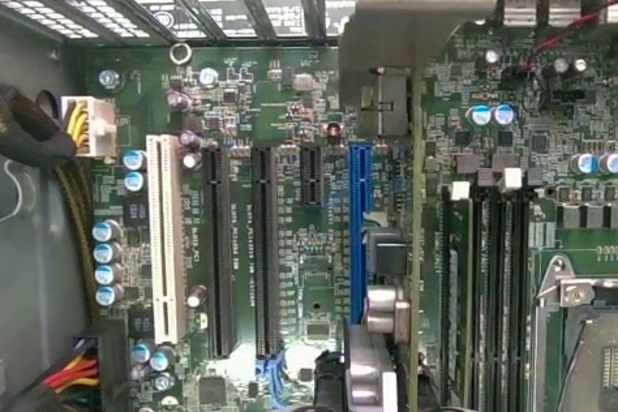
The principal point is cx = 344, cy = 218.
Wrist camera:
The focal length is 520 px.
- in camera coordinates (x right, y down, z forward), what is the position of the white connector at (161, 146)? use meters.
= (-0.074, -0.029, 0.207)
